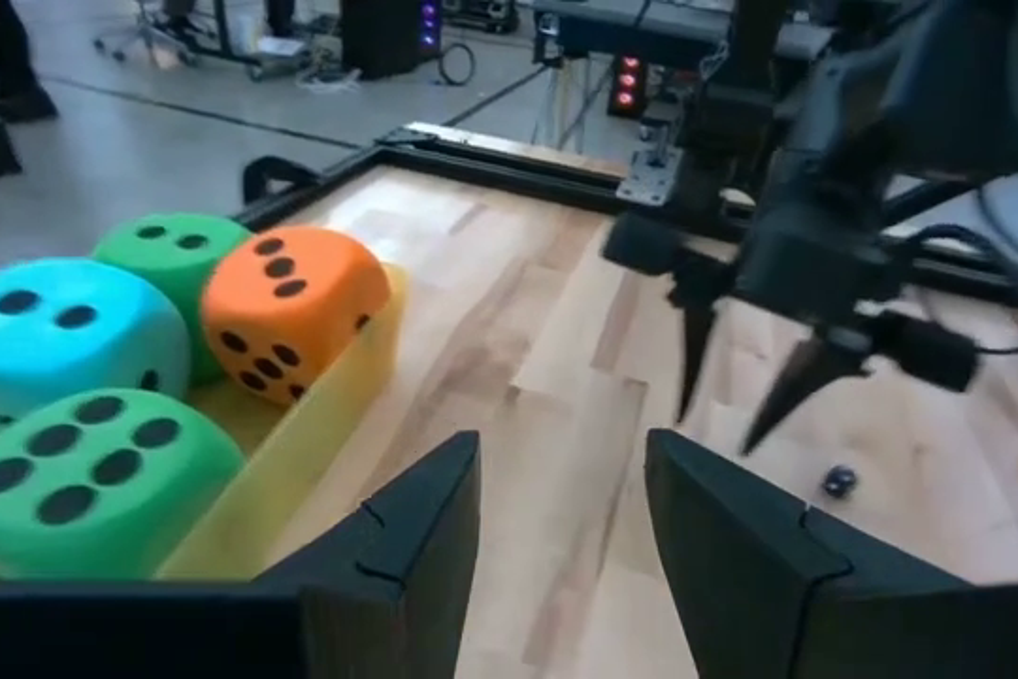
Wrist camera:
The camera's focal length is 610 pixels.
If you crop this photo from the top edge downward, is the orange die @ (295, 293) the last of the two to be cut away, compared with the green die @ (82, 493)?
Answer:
No
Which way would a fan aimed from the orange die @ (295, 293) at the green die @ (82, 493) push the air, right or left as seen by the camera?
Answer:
Left
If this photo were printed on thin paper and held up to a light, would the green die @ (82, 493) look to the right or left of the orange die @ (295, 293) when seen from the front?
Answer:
Left
